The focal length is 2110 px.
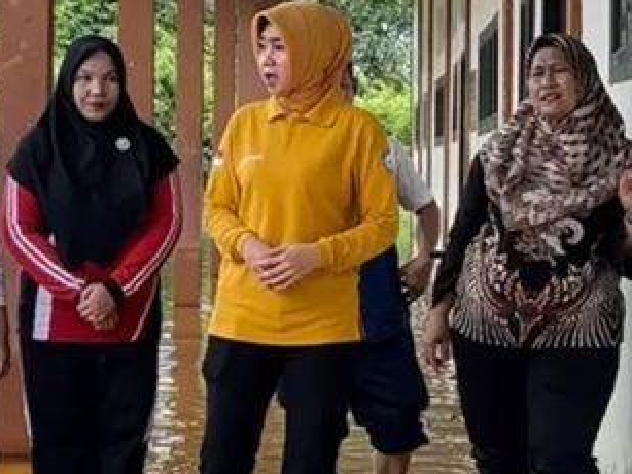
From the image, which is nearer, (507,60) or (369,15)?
(507,60)

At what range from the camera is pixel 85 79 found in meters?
6.75

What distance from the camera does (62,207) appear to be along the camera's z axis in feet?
22.2

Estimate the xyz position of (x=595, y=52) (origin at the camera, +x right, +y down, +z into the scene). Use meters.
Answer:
(1.12, -0.74, 8.46)

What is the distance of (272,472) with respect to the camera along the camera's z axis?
27.8 feet

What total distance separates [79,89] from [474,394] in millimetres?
1597

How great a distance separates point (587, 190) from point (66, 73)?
68.0 inches

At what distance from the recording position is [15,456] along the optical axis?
8.64 metres

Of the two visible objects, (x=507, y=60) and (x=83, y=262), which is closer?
(x=83, y=262)

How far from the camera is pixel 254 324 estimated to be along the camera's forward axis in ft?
19.8

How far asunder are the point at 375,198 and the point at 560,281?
742 millimetres

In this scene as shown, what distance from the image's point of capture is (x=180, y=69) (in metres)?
18.4

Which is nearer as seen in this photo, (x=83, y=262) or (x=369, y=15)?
(x=83, y=262)

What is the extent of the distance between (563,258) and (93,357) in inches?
63.2

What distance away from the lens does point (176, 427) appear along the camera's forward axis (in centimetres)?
988

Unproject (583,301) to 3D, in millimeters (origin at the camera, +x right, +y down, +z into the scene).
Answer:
(819, 198, 6435)

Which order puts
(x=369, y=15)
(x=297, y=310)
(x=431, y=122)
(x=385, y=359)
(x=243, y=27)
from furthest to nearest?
(x=369, y=15) → (x=243, y=27) → (x=431, y=122) → (x=385, y=359) → (x=297, y=310)

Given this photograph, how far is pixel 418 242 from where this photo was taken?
24.5 feet

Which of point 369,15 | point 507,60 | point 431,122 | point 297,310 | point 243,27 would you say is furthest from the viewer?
point 369,15

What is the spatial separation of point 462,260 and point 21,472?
2.38 meters

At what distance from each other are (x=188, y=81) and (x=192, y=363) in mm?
5585

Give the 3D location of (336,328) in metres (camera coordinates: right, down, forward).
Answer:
(0.06, 0.26, 6.02)

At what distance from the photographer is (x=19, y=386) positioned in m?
8.65
